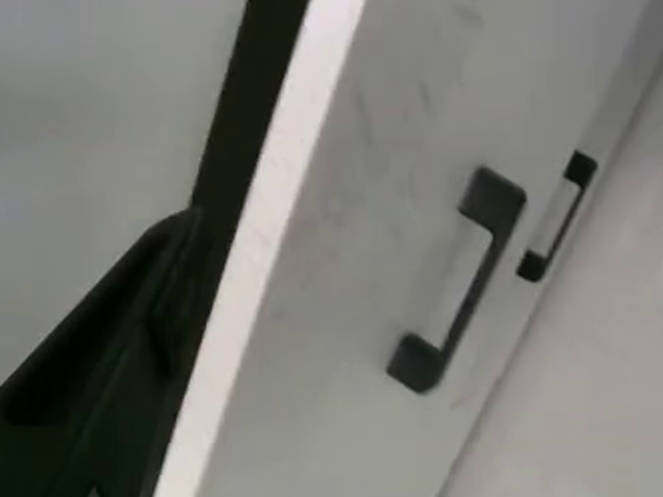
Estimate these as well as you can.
(1) between point <659, 383> and point <367, 325> which is further from camera
Solution: That's point <659, 383>.
(2) Roughly how far is point <367, 325> from point <299, 445> in the actual scene?
Solution: I get 6.0 centimetres.
(3) Work out how far point <659, 383> is from point <541, 459>.
Solution: I get 16.0 centimetres.
(4) Camera-to-point <299, 445> range?
Solution: Maybe 27.9 centimetres.
